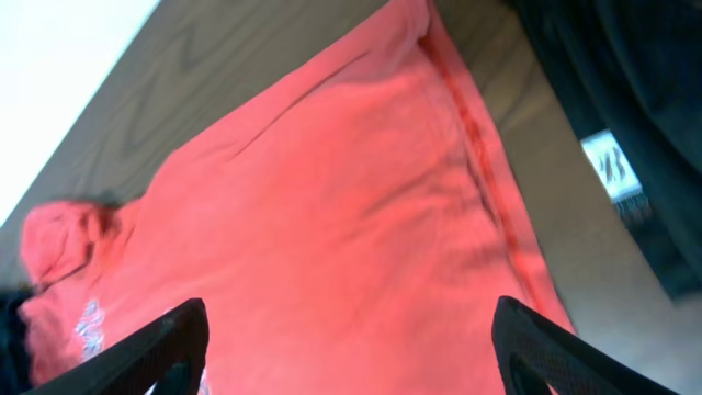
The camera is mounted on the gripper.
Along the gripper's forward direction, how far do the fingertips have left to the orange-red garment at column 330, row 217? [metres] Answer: approx. 0.193 metres
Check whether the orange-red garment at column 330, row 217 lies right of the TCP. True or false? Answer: false
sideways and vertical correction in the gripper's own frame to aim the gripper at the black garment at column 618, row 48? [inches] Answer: 6.0 inches to the right, 2.5 inches up
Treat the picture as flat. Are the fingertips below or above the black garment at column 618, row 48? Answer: below
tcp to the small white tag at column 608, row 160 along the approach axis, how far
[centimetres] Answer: approx. 12.8 centimetres
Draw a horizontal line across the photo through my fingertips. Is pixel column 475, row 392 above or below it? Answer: below
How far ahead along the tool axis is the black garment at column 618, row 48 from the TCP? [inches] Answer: approx. 5.8 inches
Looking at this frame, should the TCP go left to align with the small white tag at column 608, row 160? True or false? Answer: false
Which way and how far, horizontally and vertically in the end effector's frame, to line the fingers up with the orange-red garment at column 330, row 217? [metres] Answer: 0.016 metres to the left, 0.070 metres down
